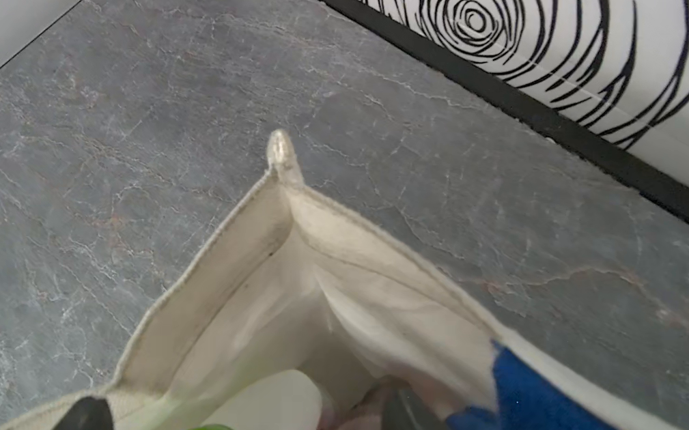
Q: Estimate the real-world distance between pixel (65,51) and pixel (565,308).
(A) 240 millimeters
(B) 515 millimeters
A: (B) 515 millimeters
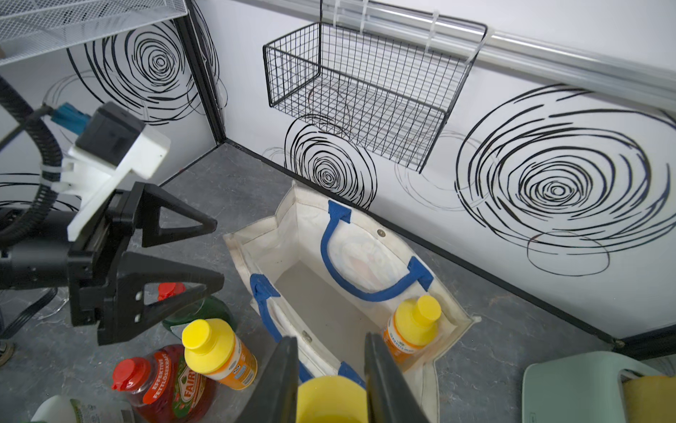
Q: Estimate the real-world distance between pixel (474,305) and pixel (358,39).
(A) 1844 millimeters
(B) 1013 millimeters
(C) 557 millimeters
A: (C) 557 millimeters
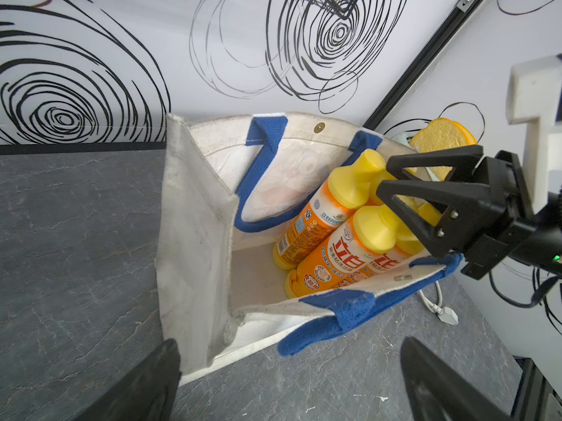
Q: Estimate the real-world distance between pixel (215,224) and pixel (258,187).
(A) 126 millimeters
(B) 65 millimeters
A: (A) 126 millimeters
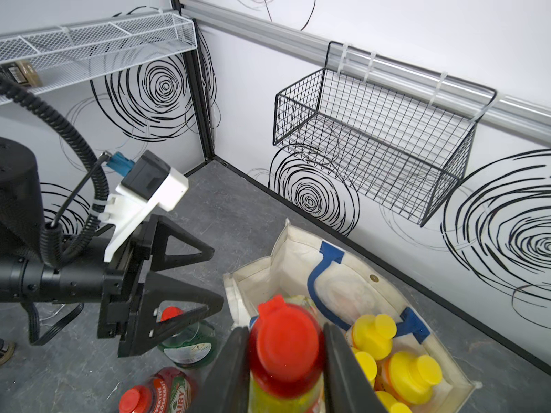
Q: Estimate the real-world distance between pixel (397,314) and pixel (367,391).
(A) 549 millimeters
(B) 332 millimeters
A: (B) 332 millimeters
